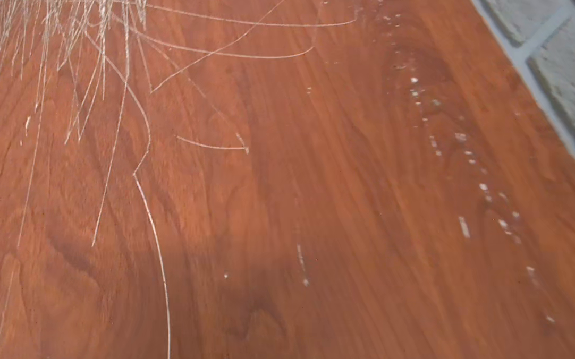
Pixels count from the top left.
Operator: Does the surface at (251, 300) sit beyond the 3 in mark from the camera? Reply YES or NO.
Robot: YES.
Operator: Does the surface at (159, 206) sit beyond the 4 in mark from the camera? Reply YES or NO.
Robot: YES.
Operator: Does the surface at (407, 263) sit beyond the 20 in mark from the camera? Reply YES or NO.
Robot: NO.
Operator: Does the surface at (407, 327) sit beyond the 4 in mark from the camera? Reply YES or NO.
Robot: YES.
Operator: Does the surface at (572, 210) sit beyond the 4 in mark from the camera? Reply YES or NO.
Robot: YES.
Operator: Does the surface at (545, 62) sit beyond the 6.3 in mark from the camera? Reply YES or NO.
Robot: YES.
